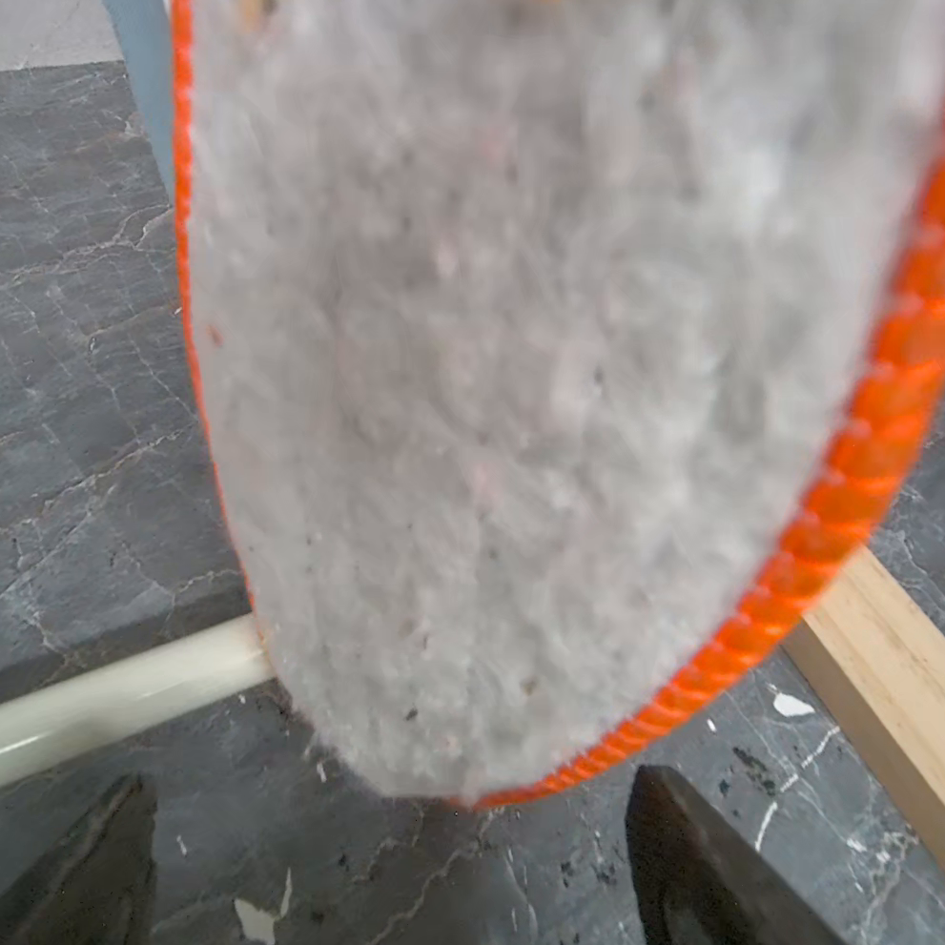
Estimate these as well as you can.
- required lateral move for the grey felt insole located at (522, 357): right
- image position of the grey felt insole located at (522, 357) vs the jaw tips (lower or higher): higher
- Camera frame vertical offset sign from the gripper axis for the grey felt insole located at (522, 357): up
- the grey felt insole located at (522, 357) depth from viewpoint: 5.1 cm
